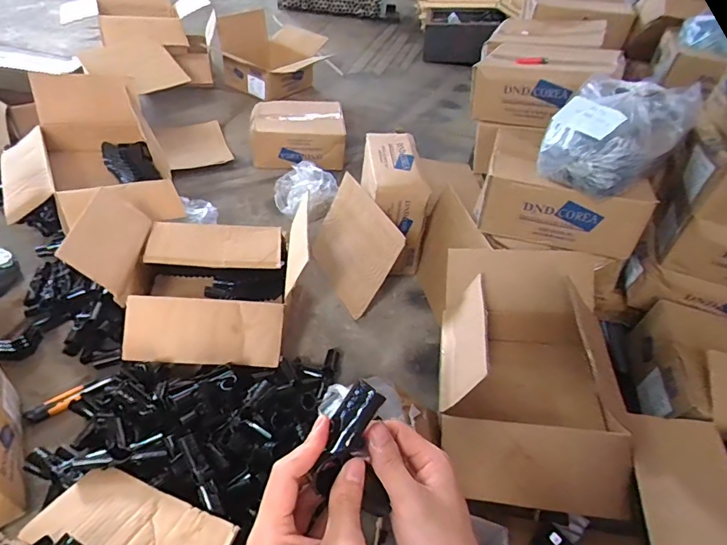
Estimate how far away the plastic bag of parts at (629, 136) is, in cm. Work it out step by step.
Endpoints: (546, 128), (693, 128)
Physical size ≈ 28.8 cm
Size in the image = 693 − 546 = 147 px
Focal length ≈ 450 px
Depth = focal length × physical size / size in the image = 450 × 28.8 / 147 = 88.2 cm
